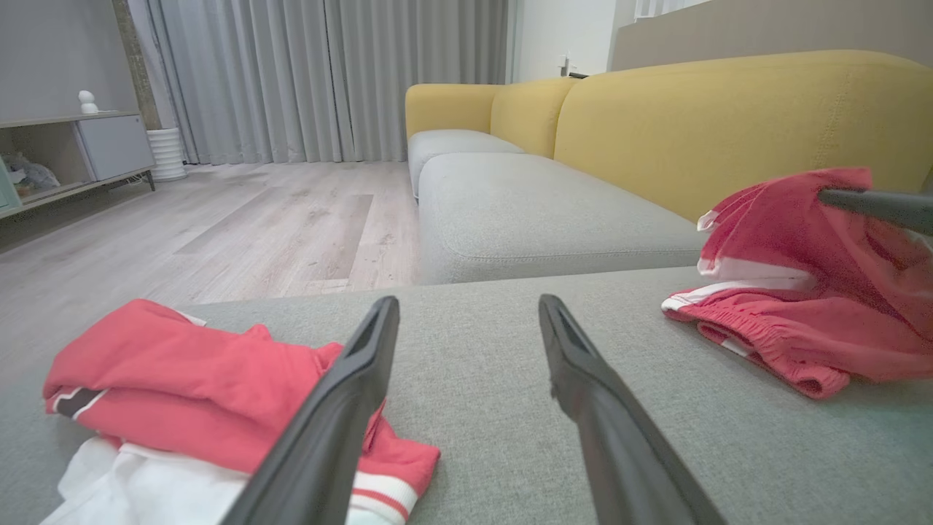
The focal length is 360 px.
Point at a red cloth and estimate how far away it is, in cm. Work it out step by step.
Position in the image: (818, 307)
Edge pixels: (778, 179), (819, 398)
Apparent size = sqrt((819 - 778)**2 + (398 - 179)**2) = 223 px
Actual size ~ 16.0 cm
Depth = focal length * actual size / apparent size = 360 * 16.0 / 223 = 25.8 cm
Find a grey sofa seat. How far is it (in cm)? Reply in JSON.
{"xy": [522, 217], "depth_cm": 66.9}
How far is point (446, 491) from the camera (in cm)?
18.0
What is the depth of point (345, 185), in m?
2.438
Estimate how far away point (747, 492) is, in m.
0.177
